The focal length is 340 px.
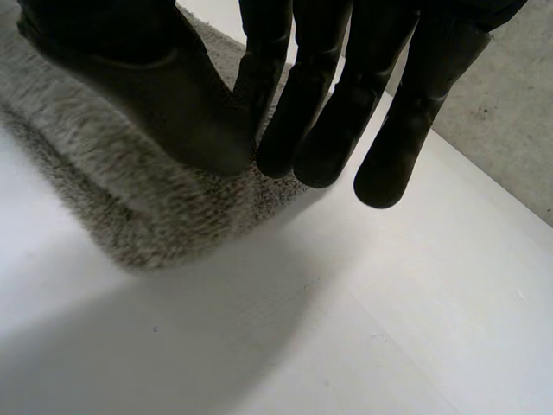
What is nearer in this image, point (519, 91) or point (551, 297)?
point (551, 297)

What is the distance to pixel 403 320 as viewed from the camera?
196mm

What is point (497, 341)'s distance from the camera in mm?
225

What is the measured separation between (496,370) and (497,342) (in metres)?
0.025

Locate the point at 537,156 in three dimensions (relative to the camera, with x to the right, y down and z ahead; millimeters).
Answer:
(437, -80, 556)

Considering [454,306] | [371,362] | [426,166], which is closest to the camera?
[371,362]

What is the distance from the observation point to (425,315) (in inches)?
8.17

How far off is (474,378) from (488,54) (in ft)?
1.869

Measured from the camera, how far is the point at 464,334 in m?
0.214

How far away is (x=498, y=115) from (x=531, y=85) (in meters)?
0.060

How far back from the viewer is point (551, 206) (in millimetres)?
561

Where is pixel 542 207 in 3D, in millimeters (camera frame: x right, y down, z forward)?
(453, 6, 568)

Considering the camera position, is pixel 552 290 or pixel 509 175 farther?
pixel 509 175

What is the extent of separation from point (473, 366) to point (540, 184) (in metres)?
0.508

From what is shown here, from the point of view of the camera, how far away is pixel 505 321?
24.8cm

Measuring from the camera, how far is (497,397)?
191mm

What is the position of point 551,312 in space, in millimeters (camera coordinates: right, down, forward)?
(249, 97, 302)

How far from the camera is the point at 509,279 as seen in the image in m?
0.307

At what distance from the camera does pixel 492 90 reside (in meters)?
0.573

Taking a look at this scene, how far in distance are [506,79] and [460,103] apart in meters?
0.074

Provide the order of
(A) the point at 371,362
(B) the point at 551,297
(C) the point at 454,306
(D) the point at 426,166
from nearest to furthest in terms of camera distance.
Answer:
(A) the point at 371,362
(C) the point at 454,306
(B) the point at 551,297
(D) the point at 426,166

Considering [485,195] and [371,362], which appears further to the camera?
[485,195]

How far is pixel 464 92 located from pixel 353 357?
0.595 m
